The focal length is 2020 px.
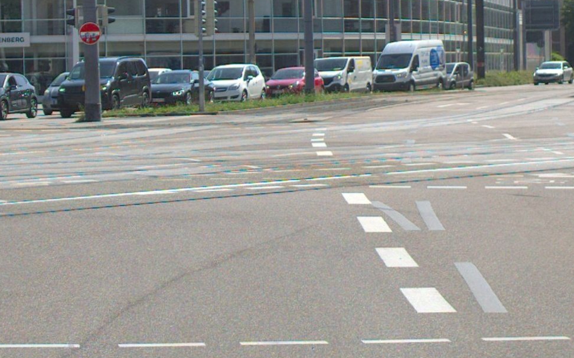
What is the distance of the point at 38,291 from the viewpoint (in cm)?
1417

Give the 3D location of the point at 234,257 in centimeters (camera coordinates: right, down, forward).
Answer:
(-43, 64, 1658)

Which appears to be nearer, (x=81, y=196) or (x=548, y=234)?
(x=548, y=234)

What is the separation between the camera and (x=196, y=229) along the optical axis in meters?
19.0

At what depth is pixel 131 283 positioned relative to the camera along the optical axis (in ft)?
48.2

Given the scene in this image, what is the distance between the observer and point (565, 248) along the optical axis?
17.4m

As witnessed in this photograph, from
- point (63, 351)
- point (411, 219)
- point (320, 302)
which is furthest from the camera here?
point (411, 219)

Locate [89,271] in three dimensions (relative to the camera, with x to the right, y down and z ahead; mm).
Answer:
(-1515, 704, 15506)

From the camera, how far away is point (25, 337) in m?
11.8

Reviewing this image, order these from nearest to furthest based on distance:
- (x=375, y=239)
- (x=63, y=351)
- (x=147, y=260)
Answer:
(x=63, y=351)
(x=147, y=260)
(x=375, y=239)

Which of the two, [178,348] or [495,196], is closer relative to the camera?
[178,348]

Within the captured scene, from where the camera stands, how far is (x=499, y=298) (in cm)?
1383

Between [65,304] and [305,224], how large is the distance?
20.2ft

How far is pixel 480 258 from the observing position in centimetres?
1665

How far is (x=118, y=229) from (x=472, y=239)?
133 inches

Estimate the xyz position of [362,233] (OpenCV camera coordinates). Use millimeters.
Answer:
(698, 499, 18712)

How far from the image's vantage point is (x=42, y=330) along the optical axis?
12.2 meters

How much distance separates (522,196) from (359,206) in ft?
7.40

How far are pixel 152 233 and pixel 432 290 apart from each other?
4828 millimetres

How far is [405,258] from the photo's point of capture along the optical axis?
54.5 ft

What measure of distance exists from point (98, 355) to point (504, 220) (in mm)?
9340

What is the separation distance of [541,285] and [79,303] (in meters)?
3.42
